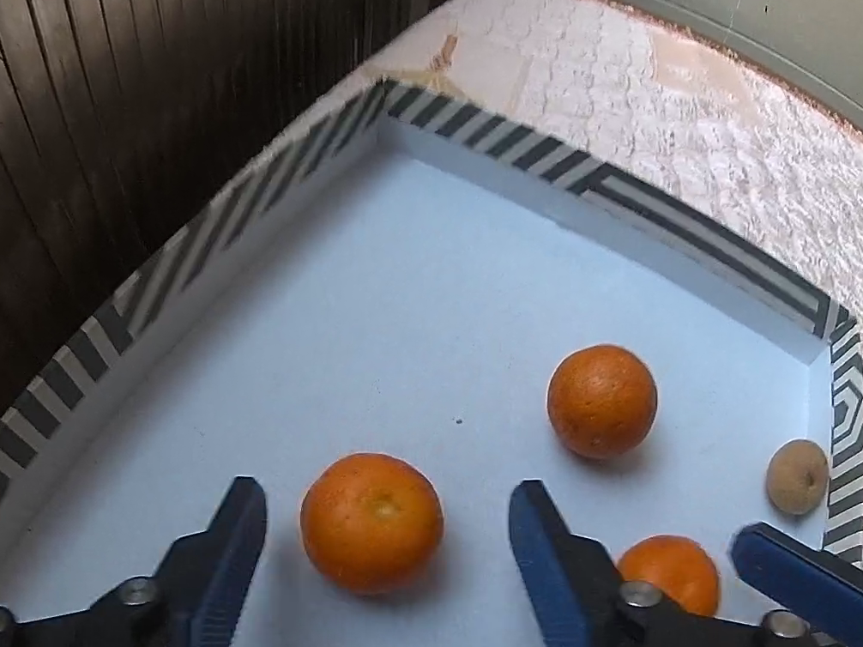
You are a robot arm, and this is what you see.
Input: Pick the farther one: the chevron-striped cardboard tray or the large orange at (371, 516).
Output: chevron-striped cardboard tray
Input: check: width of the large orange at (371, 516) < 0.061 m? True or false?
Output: true
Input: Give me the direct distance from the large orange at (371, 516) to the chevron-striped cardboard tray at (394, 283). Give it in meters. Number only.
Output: 0.094
